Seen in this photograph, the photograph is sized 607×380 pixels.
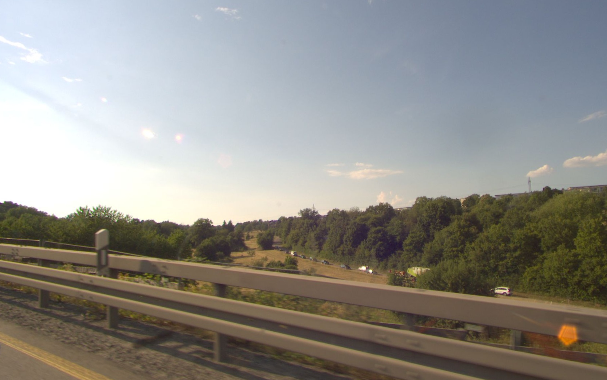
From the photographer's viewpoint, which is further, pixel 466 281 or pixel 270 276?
pixel 270 276

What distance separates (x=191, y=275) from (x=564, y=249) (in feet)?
243

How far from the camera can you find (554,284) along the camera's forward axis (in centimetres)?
7274

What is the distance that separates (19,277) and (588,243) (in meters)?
91.1

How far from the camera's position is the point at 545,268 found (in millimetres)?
74053

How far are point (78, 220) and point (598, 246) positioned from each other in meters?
93.5

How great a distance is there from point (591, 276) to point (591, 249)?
6297 millimetres

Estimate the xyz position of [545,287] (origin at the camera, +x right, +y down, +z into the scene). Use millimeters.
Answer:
(52247, 20119, 74481)

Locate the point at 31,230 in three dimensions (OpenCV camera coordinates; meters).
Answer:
(-35.28, 5.08, 47.26)

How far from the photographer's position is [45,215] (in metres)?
49.5

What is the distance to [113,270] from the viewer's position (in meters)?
4.72

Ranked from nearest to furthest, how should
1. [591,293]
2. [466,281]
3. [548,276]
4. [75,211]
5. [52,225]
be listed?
[466,281] → [52,225] → [75,211] → [591,293] → [548,276]

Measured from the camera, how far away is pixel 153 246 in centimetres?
5791

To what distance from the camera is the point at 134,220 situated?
6019 centimetres

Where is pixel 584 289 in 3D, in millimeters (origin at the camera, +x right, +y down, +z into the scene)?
(56425, 19075, 68914)

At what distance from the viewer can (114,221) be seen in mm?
58536

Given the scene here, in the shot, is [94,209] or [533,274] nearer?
[94,209]

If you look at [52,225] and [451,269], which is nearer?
[451,269]

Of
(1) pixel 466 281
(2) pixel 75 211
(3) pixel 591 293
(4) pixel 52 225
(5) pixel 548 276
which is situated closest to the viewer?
(1) pixel 466 281

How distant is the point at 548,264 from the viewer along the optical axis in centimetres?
7360

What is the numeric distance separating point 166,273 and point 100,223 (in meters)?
12.5

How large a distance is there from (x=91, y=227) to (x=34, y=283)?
56.8m

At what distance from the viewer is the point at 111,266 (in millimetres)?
4644
